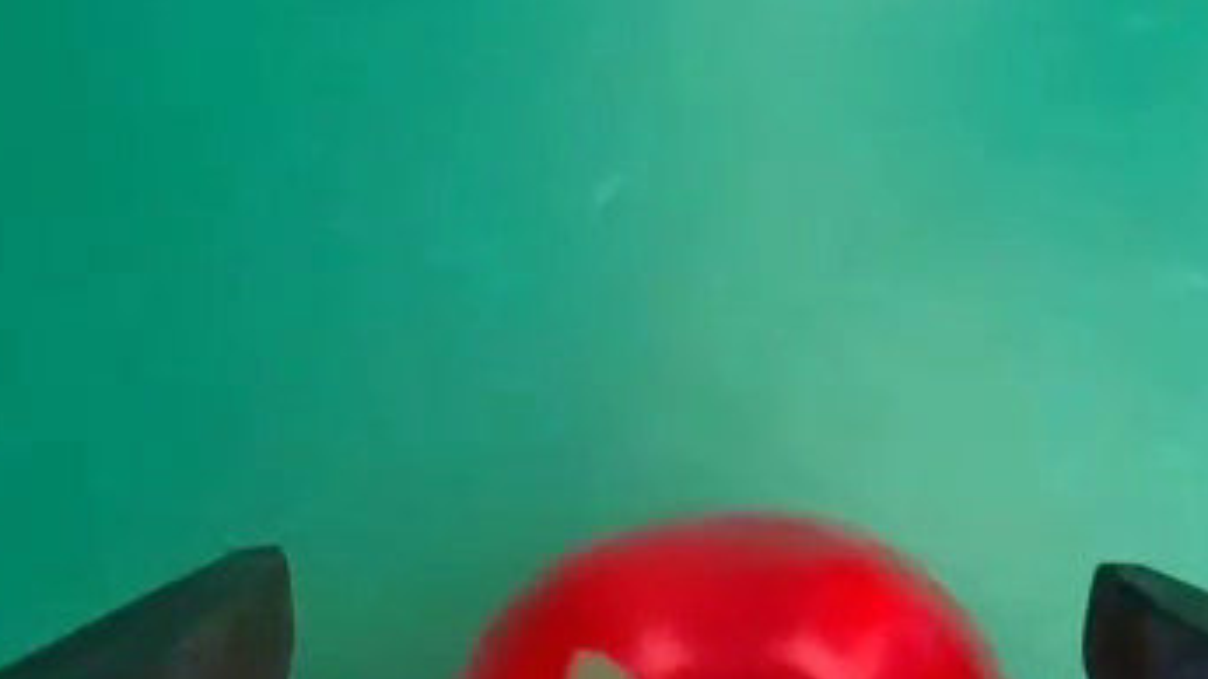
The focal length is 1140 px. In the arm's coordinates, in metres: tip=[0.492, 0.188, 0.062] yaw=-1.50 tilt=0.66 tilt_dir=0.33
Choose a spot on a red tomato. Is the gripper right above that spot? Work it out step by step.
Red tomato: at (782, 631)
Going straight down, the gripper lands at: (702, 602)
Gap right in the image ~ 0.008 m
Gap up in the image ~ -0.004 m
Image right, in the arm's axes = (cos(yaw), sin(yaw)) = (cos(-1.50), sin(-1.50)) = (0.071, -0.997)
Image up, in the arm's axes = (-sin(yaw), cos(yaw)) = (0.997, 0.071)
Move = gap right * image right + gap up * image up = 0.008 * (0.071, -0.997) + (-0.004) * (0.997, 0.071) = (-0.003, -0.008) m
New position = tip + move = (0.492, 0.188) + (-0.003, -0.008) = (0.489, 0.180) m
Length of the move = sqrt((-0.003)**2 + (-0.008)**2) = 0.009 m
Lined up (within 0.02 m)? 0.009 < 0.02, so yes
